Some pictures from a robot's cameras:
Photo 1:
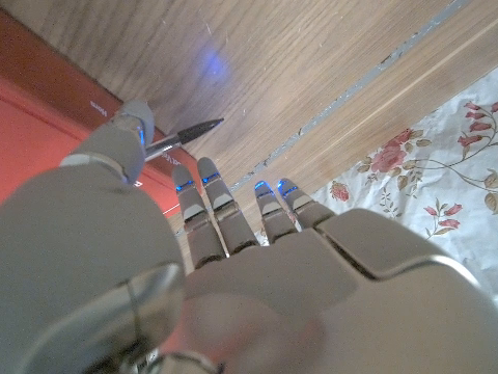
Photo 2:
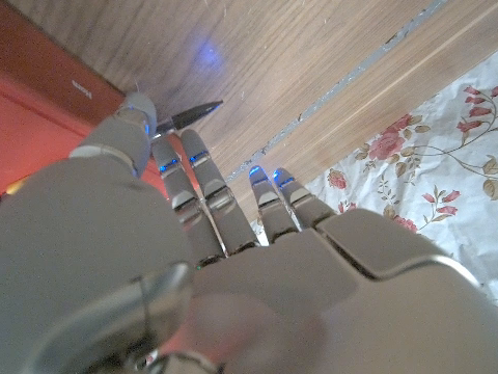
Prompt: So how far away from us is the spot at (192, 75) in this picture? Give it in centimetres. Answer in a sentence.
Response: Seen from the camera, the spot at (192, 75) lies at a depth of 16.8 centimeters.

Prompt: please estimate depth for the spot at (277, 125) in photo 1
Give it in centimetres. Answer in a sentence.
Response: The photo places the spot at (277, 125) in photo 1 at a depth of 26.5 centimeters.

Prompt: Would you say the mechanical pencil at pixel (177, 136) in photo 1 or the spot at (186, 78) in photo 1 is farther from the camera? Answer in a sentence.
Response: Between the mechanical pencil at pixel (177, 136) in photo 1 and the spot at (186, 78) in photo 1, the greater distance from the camera belongs to the spot at (186, 78) in photo 1.

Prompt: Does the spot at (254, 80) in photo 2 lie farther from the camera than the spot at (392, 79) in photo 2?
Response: No.

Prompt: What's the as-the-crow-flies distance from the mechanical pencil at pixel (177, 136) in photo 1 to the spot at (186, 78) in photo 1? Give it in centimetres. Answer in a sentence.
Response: The straight-line distance between the mechanical pencil at pixel (177, 136) in photo 1 and the spot at (186, 78) in photo 1 is 4.8 centimeters.

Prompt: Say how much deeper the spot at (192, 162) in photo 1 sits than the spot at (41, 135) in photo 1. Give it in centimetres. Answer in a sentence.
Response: The distance from the camera to the spot at (192, 162) in photo 1 exceeds that to the spot at (41, 135) in photo 1 by 12.1 centimeters.

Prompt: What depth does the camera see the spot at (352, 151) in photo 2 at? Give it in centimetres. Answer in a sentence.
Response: By my estimate, the spot at (352, 151) in photo 2 is 49.8 centimeters from the camera.

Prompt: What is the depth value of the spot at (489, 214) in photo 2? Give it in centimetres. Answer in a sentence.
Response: The distance between the lens and the spot at (489, 214) in photo 2 is 36.3 centimeters.

